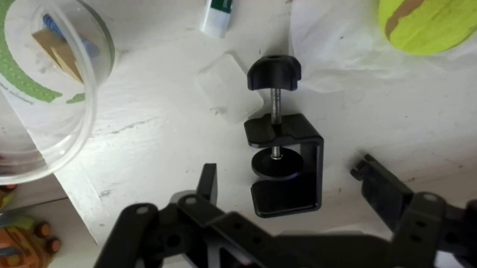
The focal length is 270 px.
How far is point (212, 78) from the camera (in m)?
0.211
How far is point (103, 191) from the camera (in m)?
0.251
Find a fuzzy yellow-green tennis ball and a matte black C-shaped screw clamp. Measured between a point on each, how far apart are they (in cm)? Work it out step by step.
Fuzzy yellow-green tennis ball: pixel (426, 25), depth ≈ 15.6 cm
Matte black C-shaped screw clamp: pixel (288, 170), depth ≈ 21.0 cm
Offset across the image ≈ 11.3 cm
Depth offset = 21.0 - 15.6 = 5.4 cm
Straight-line distance = √(offset across the image² + depth offset²) = √(11.3² + 5.4²) = 12.5 cm
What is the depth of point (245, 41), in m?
0.201
